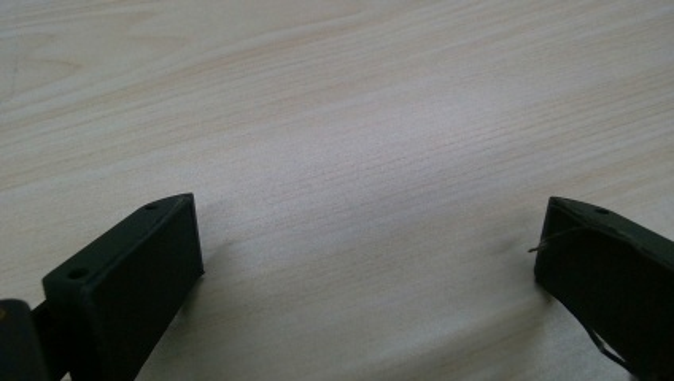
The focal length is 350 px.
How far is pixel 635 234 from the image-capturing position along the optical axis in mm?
66

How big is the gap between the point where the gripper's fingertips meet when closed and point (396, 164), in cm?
2.0

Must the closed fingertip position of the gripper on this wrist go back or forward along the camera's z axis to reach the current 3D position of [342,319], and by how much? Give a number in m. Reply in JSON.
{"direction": "back", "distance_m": 0.019}

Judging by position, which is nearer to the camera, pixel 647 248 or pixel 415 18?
pixel 647 248

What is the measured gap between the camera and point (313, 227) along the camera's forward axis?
0.11 m

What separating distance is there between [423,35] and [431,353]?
119mm

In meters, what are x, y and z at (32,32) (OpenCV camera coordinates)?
(-0.126, -0.065, 0.141)

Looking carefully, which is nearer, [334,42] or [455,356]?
[455,356]

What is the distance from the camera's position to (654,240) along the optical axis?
65mm

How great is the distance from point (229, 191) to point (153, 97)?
0.167ft

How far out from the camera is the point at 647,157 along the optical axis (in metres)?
0.11

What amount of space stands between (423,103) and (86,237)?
0.12 metres

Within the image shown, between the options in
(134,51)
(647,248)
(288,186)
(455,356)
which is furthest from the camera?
(134,51)

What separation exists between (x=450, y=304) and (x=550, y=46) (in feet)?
0.37

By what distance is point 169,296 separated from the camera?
0.07 metres

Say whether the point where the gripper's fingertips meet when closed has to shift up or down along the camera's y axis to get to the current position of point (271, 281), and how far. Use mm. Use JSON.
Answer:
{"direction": "down", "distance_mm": 19}

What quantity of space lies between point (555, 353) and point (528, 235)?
1.28 inches

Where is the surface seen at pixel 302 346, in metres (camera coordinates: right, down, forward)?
(-0.009, 0.042, 0.092)

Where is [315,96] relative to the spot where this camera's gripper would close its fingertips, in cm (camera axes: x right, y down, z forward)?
(-1.8, -4.3, 1.5)

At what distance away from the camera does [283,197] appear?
0.11 m

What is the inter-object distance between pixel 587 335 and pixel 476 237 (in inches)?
1.46

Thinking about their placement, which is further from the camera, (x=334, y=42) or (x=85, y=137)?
(x=334, y=42)

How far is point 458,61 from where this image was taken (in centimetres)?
13.6

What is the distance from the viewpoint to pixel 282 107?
126 mm

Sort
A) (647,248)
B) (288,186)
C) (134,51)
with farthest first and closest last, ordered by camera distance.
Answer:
(134,51) > (288,186) > (647,248)

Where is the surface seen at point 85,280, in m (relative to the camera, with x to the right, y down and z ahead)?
(-0.040, 0.014, 0.054)

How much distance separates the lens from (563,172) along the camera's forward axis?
114 millimetres
